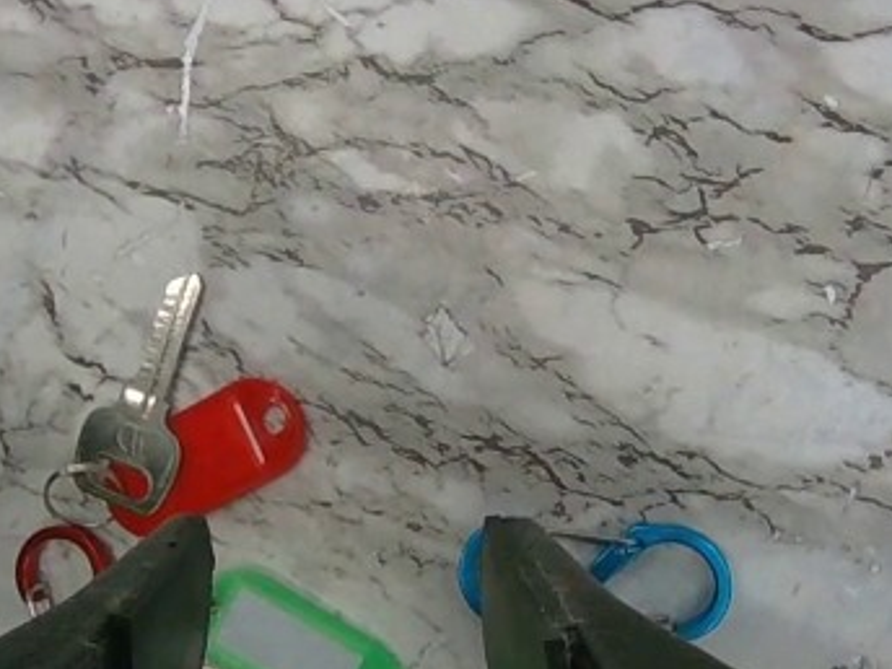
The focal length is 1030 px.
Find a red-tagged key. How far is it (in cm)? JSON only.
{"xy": [239, 436], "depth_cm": 21.5}
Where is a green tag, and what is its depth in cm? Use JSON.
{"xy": [291, 649], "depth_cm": 21.5}
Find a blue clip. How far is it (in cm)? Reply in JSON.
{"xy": [641, 535], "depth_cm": 19.4}
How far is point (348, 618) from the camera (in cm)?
21.3
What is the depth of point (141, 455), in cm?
21.9
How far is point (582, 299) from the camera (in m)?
0.199
